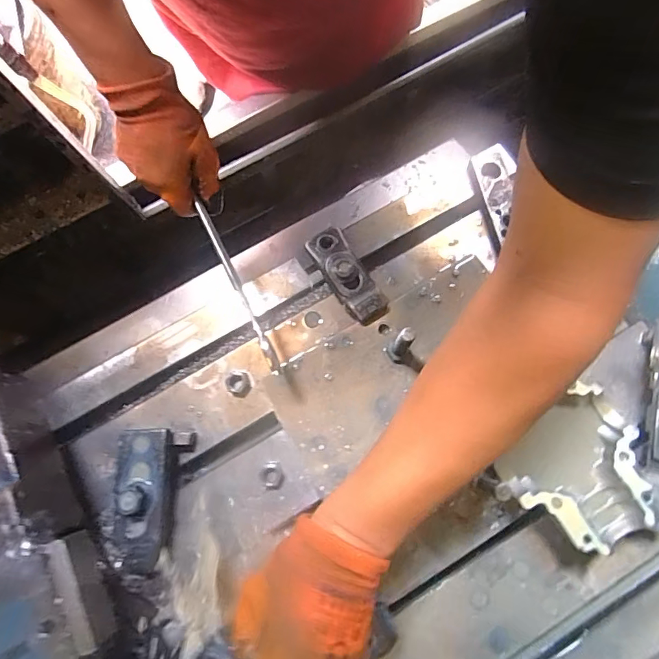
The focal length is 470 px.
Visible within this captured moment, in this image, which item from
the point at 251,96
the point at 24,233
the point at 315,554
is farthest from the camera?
the point at 251,96

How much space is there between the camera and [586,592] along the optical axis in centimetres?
49.9

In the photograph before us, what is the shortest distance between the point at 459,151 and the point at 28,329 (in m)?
0.805

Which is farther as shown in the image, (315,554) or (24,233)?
(24,233)

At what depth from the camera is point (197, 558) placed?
0.524 m

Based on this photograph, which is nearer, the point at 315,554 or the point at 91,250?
the point at 315,554

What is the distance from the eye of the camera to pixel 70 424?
1.848 ft

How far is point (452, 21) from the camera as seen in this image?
2.314ft

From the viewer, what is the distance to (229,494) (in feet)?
1.772

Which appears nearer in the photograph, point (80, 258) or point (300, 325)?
point (300, 325)

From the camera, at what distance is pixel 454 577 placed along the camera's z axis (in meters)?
0.508

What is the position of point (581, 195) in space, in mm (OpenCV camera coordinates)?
(133, -71, 240)

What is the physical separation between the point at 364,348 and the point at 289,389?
0.312 ft

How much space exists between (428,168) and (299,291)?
297 millimetres

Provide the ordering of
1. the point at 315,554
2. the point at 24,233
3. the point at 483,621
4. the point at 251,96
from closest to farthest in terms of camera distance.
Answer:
the point at 315,554 → the point at 483,621 → the point at 24,233 → the point at 251,96

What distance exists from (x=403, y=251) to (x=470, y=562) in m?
0.353

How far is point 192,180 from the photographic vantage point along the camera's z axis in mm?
455

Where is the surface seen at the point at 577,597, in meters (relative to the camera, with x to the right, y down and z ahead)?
(0.251, 0.266, 0.499)

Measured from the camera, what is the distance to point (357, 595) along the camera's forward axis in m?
0.337

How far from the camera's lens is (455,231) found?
1.923 feet

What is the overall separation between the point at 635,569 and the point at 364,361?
1.128ft

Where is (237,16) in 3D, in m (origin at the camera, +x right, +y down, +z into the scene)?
(-0.089, -0.305, 0.429)

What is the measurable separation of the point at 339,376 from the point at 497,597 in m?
0.273
